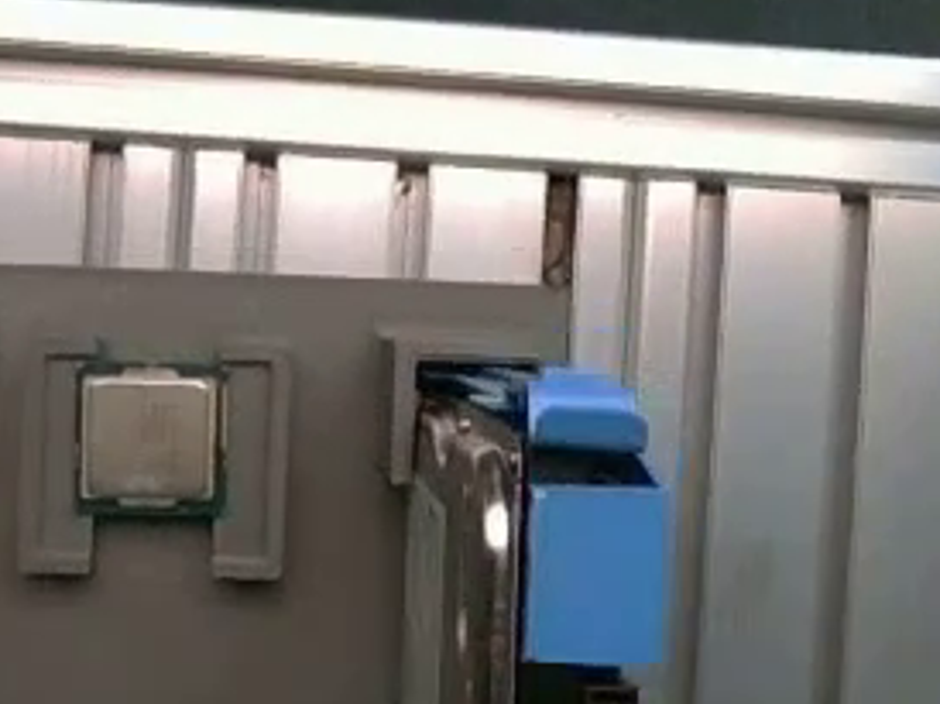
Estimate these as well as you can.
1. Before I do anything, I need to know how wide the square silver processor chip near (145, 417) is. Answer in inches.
1.4 inches.
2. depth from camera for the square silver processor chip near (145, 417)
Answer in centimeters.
33.3 centimeters.
